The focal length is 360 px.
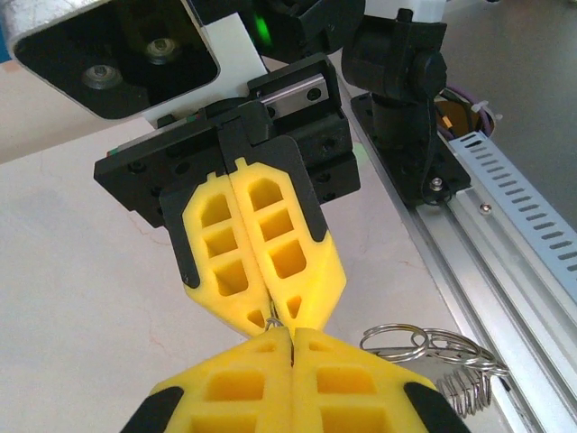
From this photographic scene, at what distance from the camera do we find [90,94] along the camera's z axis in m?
0.098

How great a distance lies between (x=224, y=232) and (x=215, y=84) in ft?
0.192

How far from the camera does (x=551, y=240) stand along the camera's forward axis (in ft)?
0.992

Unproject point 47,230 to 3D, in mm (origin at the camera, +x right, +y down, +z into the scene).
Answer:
(-324, 20, 472)

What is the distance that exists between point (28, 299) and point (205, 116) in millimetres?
401

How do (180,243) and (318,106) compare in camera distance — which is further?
(318,106)

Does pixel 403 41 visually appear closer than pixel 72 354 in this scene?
Yes

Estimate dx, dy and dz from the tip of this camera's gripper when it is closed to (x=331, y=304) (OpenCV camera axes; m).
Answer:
(0.012, -0.006, 0.022)

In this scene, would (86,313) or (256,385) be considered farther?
(86,313)

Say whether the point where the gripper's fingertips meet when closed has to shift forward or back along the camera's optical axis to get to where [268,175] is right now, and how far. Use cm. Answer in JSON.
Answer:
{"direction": "forward", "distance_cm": 2.5}

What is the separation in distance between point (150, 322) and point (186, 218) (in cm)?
26.9

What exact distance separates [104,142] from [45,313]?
0.301 metres

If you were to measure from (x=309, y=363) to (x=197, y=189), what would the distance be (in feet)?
0.242

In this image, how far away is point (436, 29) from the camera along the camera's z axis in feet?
0.960

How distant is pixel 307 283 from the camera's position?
0.355 ft

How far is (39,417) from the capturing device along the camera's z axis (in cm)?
31.3

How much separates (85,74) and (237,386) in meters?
0.086

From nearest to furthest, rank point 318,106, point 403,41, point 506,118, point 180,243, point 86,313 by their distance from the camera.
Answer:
1. point 180,243
2. point 318,106
3. point 403,41
4. point 86,313
5. point 506,118

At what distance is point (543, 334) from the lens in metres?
0.261

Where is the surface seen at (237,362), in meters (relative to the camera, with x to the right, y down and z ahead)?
(-0.011, 0.030, 0.073)

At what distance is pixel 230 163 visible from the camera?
0.402ft

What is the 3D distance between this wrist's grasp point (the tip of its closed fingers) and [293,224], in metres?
0.038

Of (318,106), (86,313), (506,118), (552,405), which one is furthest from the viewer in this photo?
(506,118)

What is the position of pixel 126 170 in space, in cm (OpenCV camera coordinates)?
(-6.1, -1.7, 13.2)

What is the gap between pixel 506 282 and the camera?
11.44 inches

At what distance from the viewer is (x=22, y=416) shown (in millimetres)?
318

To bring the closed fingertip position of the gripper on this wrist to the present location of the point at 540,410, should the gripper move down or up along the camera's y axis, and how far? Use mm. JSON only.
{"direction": "down", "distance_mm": 95}
